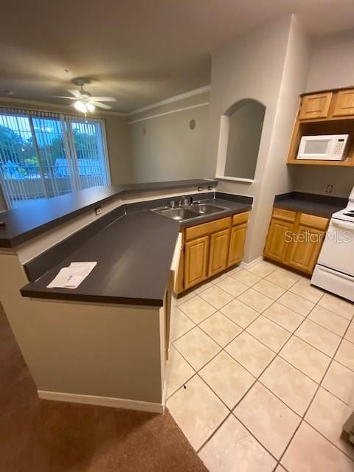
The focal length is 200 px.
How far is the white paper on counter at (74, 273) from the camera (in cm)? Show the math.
Edges: (47, 287), (96, 261)
Real size ≈ 28.4 cm
Size in pixels = sqrt((96 - 47)^2 + (287 - 261)^2) = 55 px
Depth = focal length * real size / size in pixels = 200 * 28.4 / 55 = 103.3 cm
